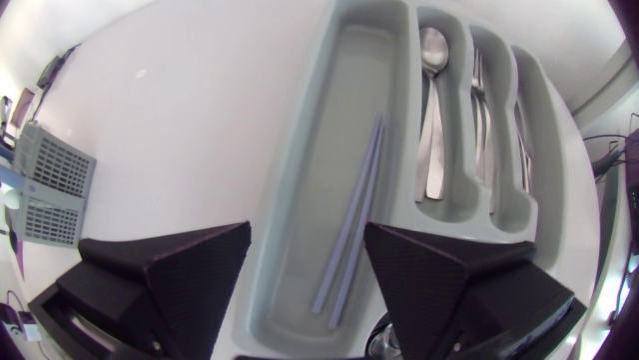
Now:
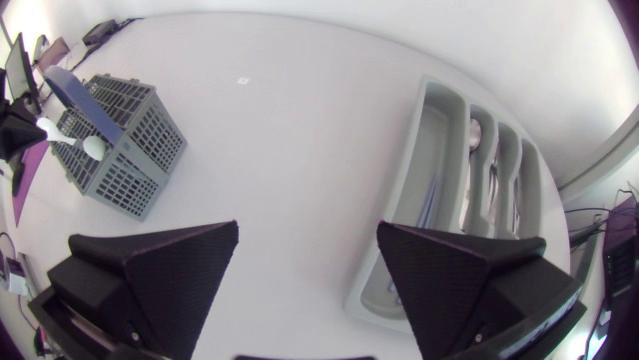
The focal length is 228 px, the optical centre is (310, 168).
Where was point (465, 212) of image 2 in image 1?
[441, 168]
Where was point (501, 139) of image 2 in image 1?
[481, 50]
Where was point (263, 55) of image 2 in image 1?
[161, 37]
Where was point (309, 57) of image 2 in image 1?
[205, 20]
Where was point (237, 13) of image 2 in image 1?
[149, 5]
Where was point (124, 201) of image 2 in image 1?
[52, 235]
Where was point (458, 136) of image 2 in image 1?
[404, 56]
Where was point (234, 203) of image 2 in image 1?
[129, 215]
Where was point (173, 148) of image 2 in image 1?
[80, 171]
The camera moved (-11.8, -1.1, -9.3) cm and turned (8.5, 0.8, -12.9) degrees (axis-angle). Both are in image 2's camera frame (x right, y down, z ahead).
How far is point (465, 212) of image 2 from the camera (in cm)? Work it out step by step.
Match in image 1: (441, 168)
Lens distortion: too large to triangulate
Estimated depth ~ 26.8 cm
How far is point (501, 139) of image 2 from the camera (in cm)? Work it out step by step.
Match in image 1: (481, 50)
Lens distortion: too large to triangulate
Estimated depth ~ 29.4 cm
